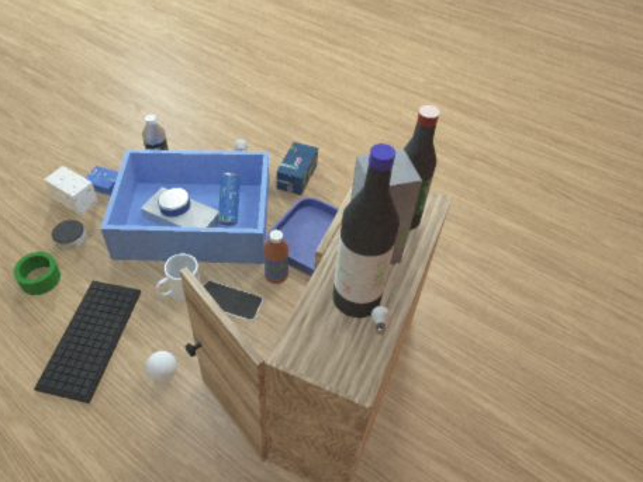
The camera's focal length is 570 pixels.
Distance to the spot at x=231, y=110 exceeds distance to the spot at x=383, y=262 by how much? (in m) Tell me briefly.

Roughly 1.07 m farther from the camera.

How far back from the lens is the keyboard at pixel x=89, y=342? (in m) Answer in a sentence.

It's 1.25 m away.

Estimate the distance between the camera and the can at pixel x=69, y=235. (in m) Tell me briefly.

Close to 1.43 m.

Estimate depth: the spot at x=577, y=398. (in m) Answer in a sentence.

I'd say 1.27 m.

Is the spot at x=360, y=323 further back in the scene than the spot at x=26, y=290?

No

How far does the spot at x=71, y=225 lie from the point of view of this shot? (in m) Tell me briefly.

Approximately 1.45 m.

